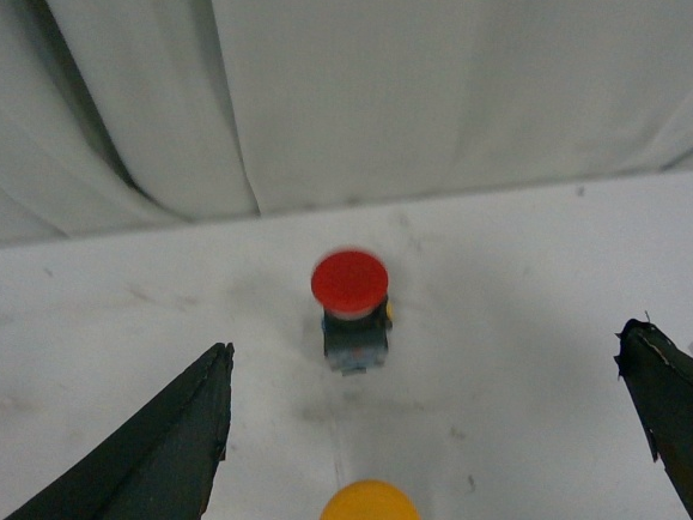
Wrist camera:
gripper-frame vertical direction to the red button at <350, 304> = Down.
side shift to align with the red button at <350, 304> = Left 2 centimetres.
